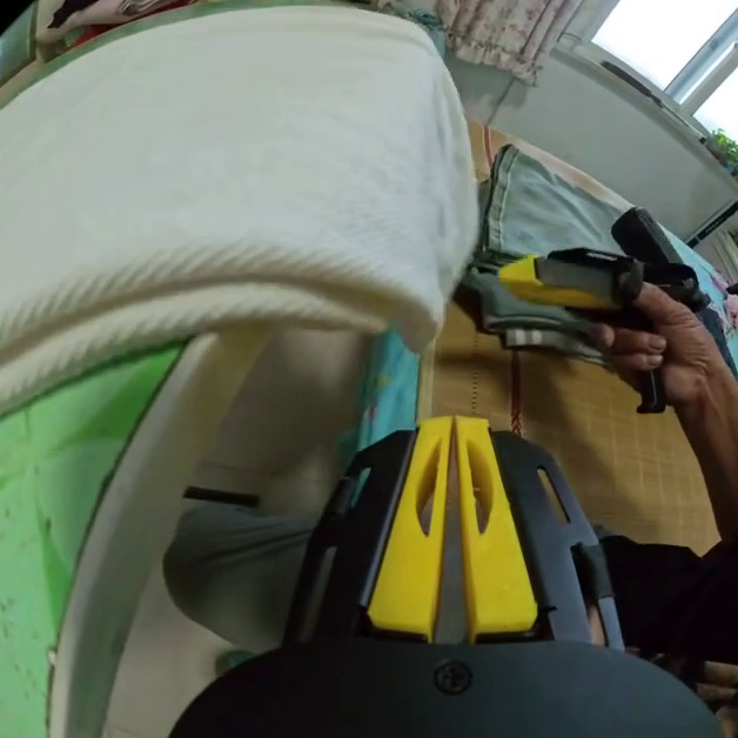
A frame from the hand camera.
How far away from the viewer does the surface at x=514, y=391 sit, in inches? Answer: ~17.3 inches
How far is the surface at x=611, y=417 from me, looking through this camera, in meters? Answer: ~0.445 meters
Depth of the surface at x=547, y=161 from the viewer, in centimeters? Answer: ~82.3 centimeters
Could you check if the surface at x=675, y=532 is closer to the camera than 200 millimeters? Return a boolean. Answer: false
